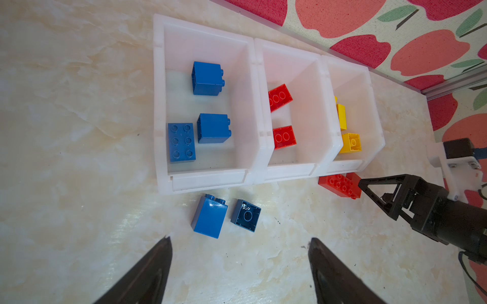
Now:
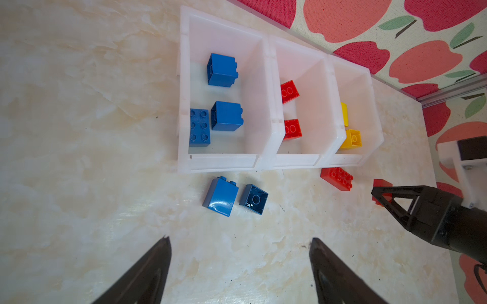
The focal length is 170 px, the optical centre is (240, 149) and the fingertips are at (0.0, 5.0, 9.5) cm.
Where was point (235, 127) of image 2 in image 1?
[222, 139]
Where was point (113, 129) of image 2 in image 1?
[90, 151]
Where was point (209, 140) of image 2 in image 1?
[194, 156]
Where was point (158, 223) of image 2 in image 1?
[143, 248]
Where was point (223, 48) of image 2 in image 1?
[207, 55]
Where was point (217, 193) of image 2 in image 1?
[204, 213]
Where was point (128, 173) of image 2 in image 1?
[108, 197]
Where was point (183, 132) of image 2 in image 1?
[158, 154]
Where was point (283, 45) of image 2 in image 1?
[271, 49]
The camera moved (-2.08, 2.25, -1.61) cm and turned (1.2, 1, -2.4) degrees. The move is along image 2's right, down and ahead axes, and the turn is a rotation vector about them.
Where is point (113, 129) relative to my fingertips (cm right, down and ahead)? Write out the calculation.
Match in image 1: (90, 151)
Lens distortion: small
Corrected for the turn = (90, 151) rotated by (-1.2, -1, 2.4) degrees = (85, 148)
Disparity in x = 85 - 113 = -28 px
Pixels from centre = 85 - 240 = -155 px
Depth = (focal length * move right - pixels from centre * move ahead) / disparity = (170 * (-2.08) - (-155) * (-1.61)) / (-28) = (-353.6 - 249.55) / (-28) = -603.15 / (-28) = 21.5 cm
Right of the camera ≈ -16.0 cm
Down from the camera ≈ -2.3 cm
Offset = (right, down, depth) - fingertips = (-16.0, -2.3, 21.5) - (0.0, 5.0, 9.5) = (-16.0, -7.3, 12.0) cm
Would the fingertips close on that exact spot? no
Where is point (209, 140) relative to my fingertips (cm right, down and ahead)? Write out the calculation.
Match in image 1: (194, 156)
Lens distortion: small
Corrected for the turn = (194, 156) rotated by (-1.2, -1, 2.4) degrees = (190, 158)
Disparity in x = 190 - 209 = -19 px
Pixels from centre = 190 - 240 = -50 px
Depth = (focal length * move right - pixels from centre * move ahead) / disparity = (170 * (-2.08) - (-50) * (-1.61)) / (-19) = (-353.6 - 80.5) / (-19) = -434.1 / (-19) = 22.8 cm
Right of the camera = (x - centre x) * depth / focal length = (209 - 240) * 22.8 / 170 = -4.2 cm
Down from the camera = (y - centre y) * depth / focal length = (140 - 149) * 22.8 / 170 = -1.2 cm
Offset = (right, down, depth) - fingertips = (-4.2, -1.2, 22.8) - (0.0, 5.0, 9.5) = (-4.2, -6.2, 13.3) cm
Would the fingertips close on that exact spot? no
